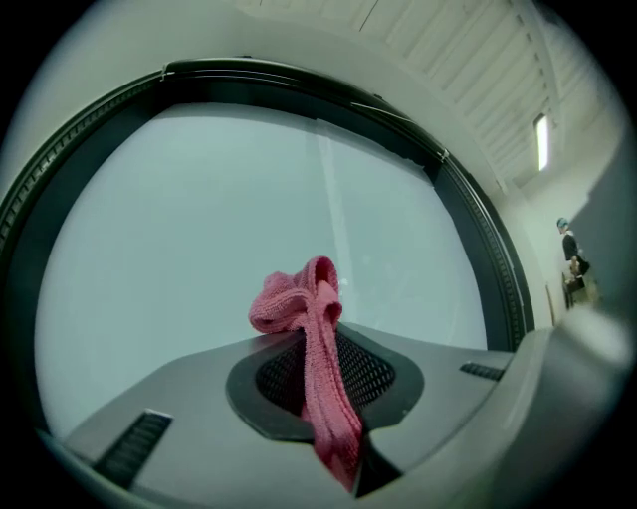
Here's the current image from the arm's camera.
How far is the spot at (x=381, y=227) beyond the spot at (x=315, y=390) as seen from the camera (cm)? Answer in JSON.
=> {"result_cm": 13.3}
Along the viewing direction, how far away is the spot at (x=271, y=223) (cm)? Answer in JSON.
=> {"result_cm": 14.7}
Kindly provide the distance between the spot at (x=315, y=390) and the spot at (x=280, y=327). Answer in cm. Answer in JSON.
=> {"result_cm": 4.7}
